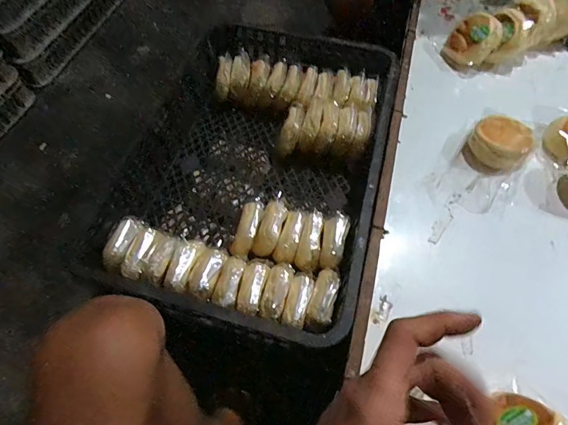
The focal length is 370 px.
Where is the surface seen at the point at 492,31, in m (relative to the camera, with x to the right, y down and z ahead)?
(0.386, -0.336, 0.688)

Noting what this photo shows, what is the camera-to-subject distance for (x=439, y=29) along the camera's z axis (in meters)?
0.803

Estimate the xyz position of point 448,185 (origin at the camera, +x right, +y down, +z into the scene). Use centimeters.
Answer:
(26.1, -4.3, 58.7)

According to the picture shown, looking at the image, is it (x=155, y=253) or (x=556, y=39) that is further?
(x=556, y=39)

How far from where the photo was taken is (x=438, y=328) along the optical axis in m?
0.197

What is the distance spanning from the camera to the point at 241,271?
21.67 inches

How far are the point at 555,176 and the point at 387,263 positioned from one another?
324 millimetres

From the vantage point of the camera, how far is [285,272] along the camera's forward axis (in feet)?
1.792

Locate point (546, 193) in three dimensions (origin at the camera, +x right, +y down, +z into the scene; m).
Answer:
(0.406, -0.030, 0.577)

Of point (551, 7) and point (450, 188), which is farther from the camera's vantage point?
point (551, 7)

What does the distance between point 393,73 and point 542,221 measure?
37.1 cm

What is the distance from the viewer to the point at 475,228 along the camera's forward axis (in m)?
0.557

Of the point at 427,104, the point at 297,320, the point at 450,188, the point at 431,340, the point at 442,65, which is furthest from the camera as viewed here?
the point at 442,65

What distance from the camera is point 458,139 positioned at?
62.6 cm

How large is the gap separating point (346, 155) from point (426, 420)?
53.3cm

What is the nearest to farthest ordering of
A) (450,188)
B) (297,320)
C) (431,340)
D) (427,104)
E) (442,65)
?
(431,340)
(297,320)
(450,188)
(427,104)
(442,65)

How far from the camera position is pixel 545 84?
70.8cm

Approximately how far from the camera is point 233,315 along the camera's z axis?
525 mm

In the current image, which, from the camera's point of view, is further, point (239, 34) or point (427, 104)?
point (239, 34)

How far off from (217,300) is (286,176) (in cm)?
31.0

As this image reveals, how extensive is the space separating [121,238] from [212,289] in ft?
0.553

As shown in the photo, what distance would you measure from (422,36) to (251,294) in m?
0.647

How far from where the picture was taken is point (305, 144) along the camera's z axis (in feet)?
2.349
